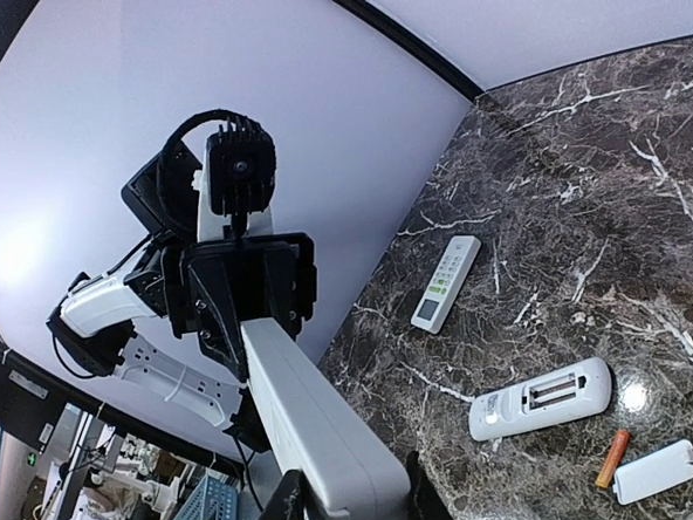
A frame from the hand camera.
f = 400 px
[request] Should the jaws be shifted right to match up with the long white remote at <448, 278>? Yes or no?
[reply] yes
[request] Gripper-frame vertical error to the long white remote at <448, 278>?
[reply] It's 129 millimetres down.
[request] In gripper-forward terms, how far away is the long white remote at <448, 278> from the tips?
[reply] 402 millimetres along the approach axis.
